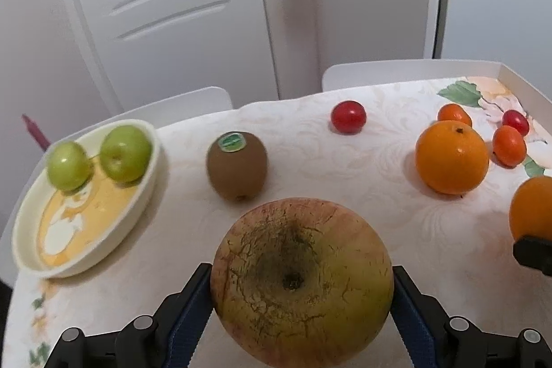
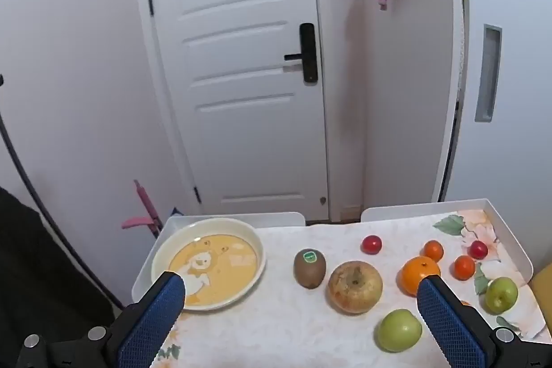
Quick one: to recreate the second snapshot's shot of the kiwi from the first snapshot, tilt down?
no
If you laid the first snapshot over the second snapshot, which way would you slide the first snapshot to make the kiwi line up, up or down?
down
